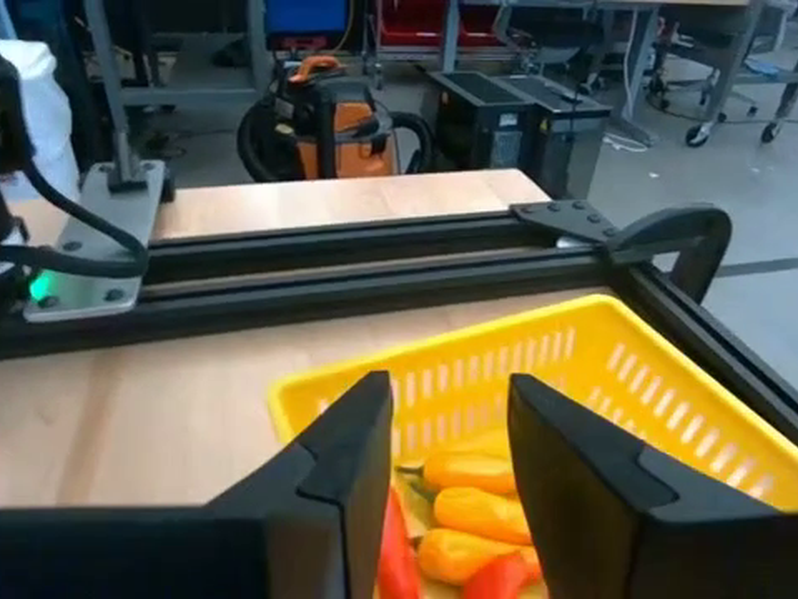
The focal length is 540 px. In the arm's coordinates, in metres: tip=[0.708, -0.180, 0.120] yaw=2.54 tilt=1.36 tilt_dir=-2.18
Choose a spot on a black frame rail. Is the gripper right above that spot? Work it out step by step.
Black frame rail: pixel (369, 268)
Where the gripper would land: below the picture
Offset right in the picture ≈ -0.029 m
Offset up in the picture ≈ 0.195 m
Picture right, in the arm's axes = (cos(yaw), sin(yaw)) = (cos(2.54), sin(2.54)) = (-0.824, 0.566)
Picture up, in the arm's axes = (-sin(yaw), cos(yaw)) = (-0.566, -0.824)
Move = offset right × picture right + offset up × picture up = -0.029 × (-0.824, 0.566) + 0.195 × (-0.566, -0.824) = (-0.086, -0.177) m
New position = tip + move = (0.708, -0.180) + (-0.086, -0.177) = (0.622, -0.357) m
Length of the move = √((-0.086)² + (-0.177)²) = 0.197 m
Lined up (within 0.02 m)? 0.197 ≥ 0.02, so no
